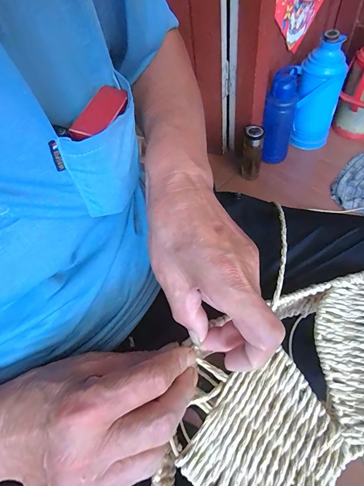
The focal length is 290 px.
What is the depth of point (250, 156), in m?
0.938
